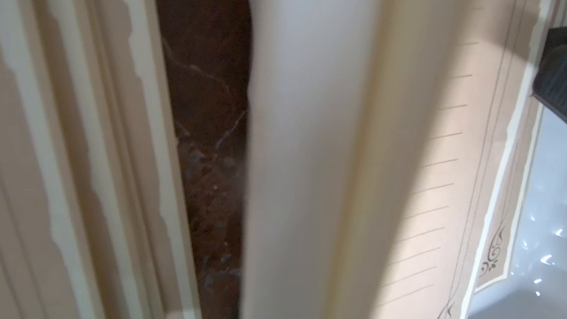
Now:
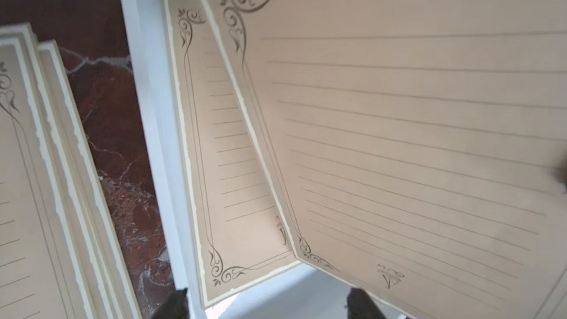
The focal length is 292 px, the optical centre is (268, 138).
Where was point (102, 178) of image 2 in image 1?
[180, 141]
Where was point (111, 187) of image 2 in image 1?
[196, 165]
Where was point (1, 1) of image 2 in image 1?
out of view
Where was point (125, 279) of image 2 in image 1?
out of view
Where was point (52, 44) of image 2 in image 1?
out of view
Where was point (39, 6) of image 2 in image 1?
out of view
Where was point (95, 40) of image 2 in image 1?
out of view
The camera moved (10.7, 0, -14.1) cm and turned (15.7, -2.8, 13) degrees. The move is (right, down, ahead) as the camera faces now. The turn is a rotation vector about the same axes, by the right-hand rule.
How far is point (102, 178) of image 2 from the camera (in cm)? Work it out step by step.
Same point in image 1: (180, 141)
Lens distortion: small
Without the rotation = (180, 141) rotated by (-15.7, 2.8, -13) degrees = (204, 241)
Disparity in x = 204 - 102 = 102 px
Pixels from centre = 204 - 268 = -64 px
Depth = (focal length · move right - pixels from centre · move ahead) / disparity = (292 · 10.7 - (-64) · (-14.1)) / 102 = (3124.4 - 902.4) / 102 = 2222 / 102 = 21.8 cm
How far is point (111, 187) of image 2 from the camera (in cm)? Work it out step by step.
Same point in image 1: (196, 165)
Lens distortion: small
Without the rotation = (196, 165) rotated by (-15.7, 2.8, -13) degrees = (224, 264)
Disparity in x = 224 - 111 = 113 px
Pixels from centre = 224 - 268 = -44 px
Depth = (focal length · move right - pixels from centre · move ahead) / disparity = (292 · 10.7 - (-44) · (-14.1)) / 113 = (3124.4 - 620.4) / 113 = 2504 / 113 = 22.2 cm
